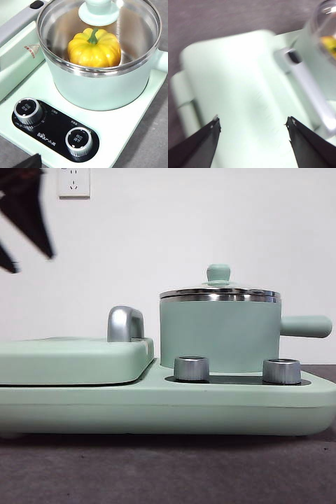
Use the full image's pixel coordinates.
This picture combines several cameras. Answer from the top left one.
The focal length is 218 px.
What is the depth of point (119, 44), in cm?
35.9
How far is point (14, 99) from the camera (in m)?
0.323
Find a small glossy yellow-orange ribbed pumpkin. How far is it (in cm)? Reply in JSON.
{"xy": [94, 47], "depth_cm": 31.3}
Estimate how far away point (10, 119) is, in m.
0.306
